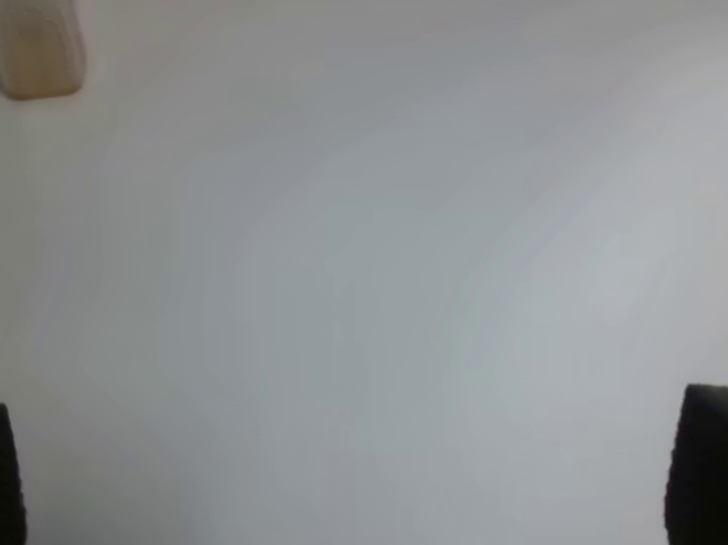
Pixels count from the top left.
| the spot at 559,223 camera range (meters) | 0.500 |
| the spot at 341,196 depth estimate (meters) | 0.488 |
| additional distance the spot at 330,154 beyond the spot at 571,411 (meters) | 0.073 |
| distance the spot at 657,441 to the spot at 353,304 (meters) | 0.151 |
| camera-to-spot at 657,441 distance (meters) | 0.430 |
| the spot at 653,313–the spot at 330,154 distance (meters) | 0.186 |
